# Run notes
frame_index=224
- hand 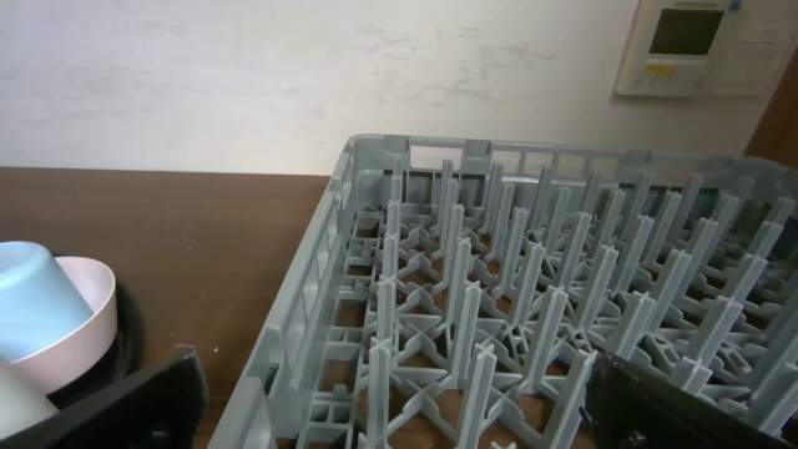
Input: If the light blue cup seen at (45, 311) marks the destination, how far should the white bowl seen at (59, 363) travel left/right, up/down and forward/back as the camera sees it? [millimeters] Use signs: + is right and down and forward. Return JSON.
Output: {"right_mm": -7, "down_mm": -35, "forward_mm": -2}
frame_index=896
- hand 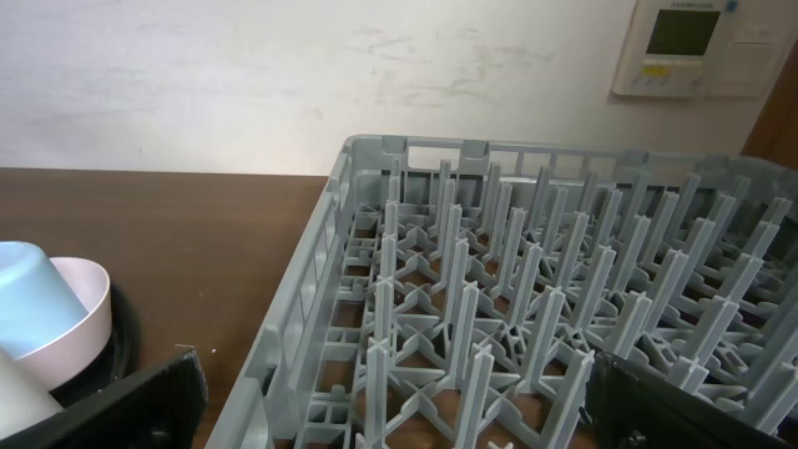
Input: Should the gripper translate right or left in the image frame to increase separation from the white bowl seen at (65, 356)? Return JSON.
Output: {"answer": "right"}
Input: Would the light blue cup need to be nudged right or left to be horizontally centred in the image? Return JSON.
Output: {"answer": "right"}
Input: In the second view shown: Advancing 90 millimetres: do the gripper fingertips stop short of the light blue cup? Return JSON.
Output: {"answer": true}
